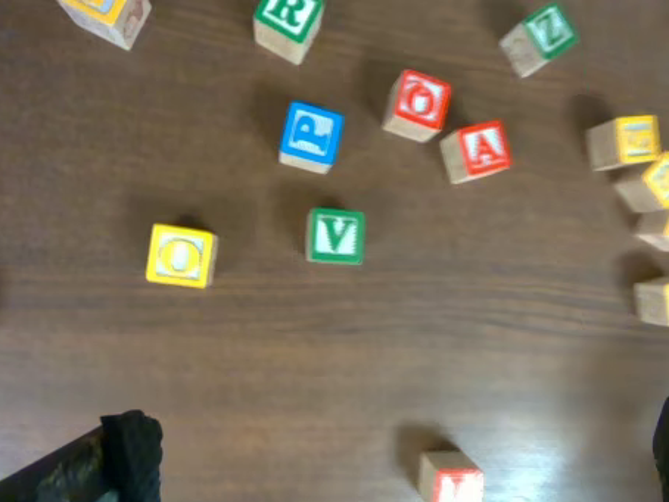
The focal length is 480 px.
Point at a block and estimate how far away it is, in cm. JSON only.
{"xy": [183, 248], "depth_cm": 25.6}
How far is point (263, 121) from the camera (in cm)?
29.7
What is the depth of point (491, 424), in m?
0.334
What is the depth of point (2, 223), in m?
0.262
